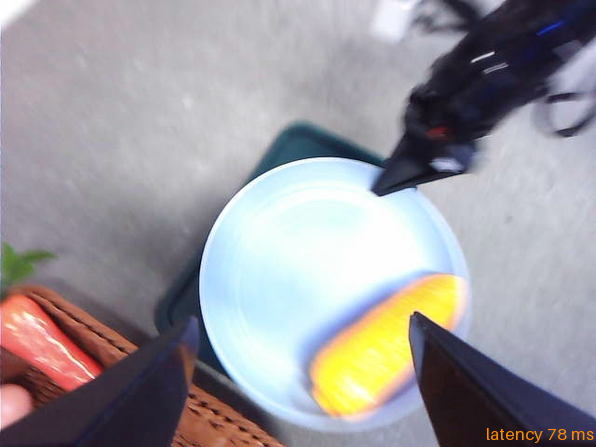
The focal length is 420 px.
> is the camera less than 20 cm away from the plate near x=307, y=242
No.
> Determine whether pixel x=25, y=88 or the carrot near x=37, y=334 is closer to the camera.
carrot near x=37, y=334
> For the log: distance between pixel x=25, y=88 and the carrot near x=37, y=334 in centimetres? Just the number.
35.0
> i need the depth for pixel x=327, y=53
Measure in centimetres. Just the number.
54.3
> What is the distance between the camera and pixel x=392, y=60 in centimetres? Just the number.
53.8
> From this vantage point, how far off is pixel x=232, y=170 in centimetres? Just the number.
47.4
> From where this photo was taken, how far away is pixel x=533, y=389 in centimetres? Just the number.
8.1
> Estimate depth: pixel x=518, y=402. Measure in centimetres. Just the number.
7.6
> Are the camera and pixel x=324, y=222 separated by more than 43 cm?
No.
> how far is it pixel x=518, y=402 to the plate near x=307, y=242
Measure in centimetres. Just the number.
26.4
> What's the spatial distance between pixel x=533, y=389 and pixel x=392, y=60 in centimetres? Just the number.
52.1
